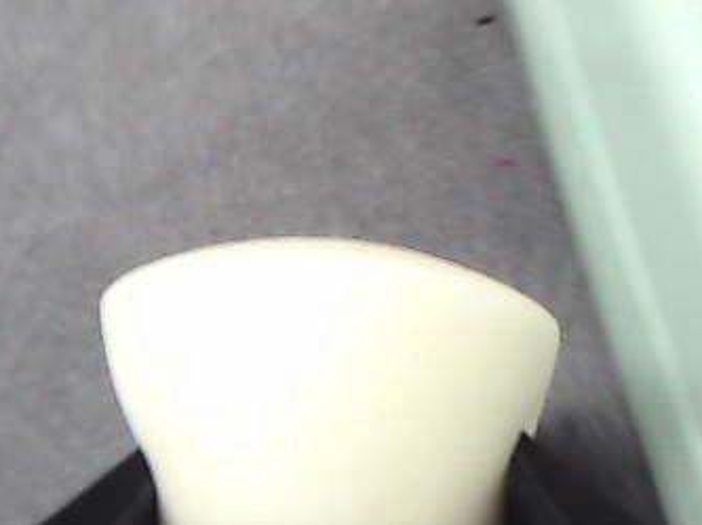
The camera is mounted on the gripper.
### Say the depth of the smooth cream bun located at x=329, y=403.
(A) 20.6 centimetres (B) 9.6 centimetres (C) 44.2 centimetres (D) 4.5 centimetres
(B)

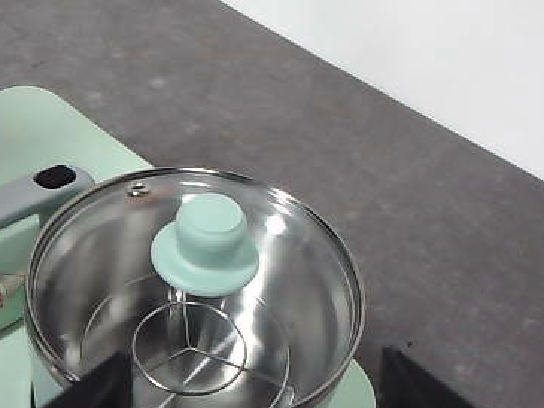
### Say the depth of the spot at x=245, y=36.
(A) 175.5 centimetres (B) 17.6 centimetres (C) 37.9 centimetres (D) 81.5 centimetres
(D)

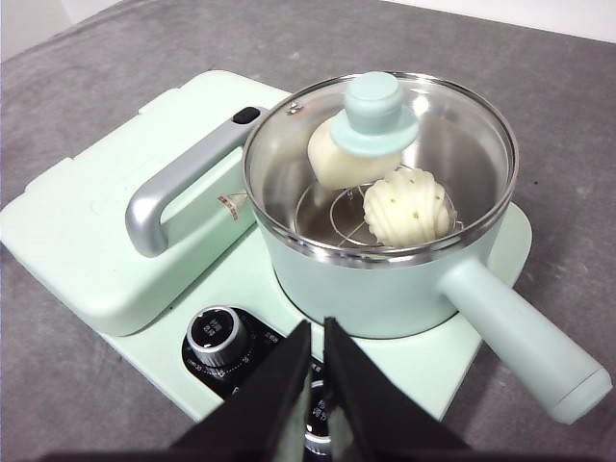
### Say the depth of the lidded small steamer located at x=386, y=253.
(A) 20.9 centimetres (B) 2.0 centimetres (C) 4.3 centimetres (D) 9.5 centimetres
(A)

